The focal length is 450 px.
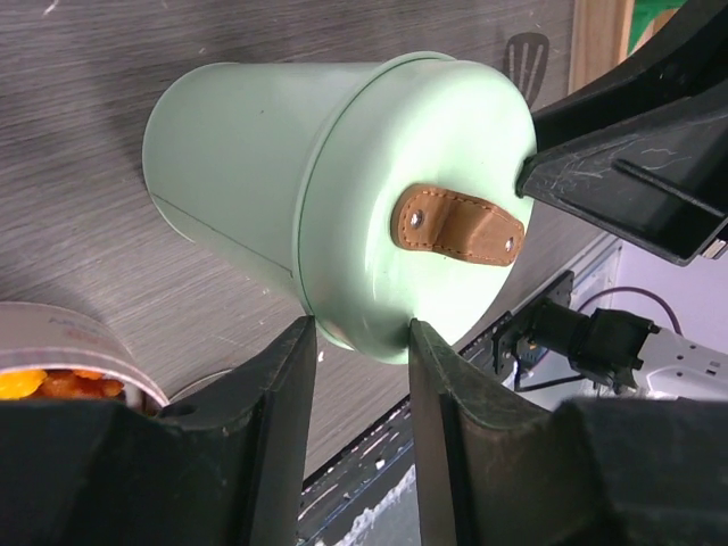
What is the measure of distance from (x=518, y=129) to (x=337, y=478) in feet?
1.235

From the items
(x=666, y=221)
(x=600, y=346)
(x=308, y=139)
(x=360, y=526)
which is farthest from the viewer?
(x=600, y=346)

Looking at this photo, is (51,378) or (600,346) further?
(600,346)

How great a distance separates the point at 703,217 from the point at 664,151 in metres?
0.033

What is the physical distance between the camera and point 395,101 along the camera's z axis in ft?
0.397

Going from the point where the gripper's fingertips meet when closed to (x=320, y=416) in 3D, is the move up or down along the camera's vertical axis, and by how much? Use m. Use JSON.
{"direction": "down", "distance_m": 0.105}

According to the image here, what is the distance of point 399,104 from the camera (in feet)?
0.395

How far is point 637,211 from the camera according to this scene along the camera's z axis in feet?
0.586

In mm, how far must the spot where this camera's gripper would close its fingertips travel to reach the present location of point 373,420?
316

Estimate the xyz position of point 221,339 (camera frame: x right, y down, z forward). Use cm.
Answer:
(-9.3, 4.2, 29.0)

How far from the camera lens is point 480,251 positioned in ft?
0.457

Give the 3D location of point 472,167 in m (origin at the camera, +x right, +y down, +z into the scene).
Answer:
(0.034, -0.034, 0.141)

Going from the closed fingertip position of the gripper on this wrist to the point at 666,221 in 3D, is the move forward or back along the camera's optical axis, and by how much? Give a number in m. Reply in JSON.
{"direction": "forward", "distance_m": 0.032}

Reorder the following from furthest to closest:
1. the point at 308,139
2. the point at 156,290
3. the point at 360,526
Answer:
the point at 360,526 → the point at 156,290 → the point at 308,139

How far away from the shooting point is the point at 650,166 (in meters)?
0.168

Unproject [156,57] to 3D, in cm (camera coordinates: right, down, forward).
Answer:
(-10.1, -10.5, 21.3)

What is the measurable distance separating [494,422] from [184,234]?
0.679 feet

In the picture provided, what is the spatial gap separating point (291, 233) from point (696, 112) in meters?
0.147

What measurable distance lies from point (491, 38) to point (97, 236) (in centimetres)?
34.4

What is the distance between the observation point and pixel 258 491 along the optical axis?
73 millimetres

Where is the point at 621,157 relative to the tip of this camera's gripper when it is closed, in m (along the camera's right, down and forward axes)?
(0.097, -0.060, 0.014)

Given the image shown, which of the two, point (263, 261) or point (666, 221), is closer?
point (263, 261)

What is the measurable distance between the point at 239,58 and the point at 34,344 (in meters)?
0.171

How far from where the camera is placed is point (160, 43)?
0.699 ft

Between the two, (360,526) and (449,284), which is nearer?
(449,284)

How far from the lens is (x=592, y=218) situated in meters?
0.178

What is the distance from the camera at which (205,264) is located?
265 millimetres
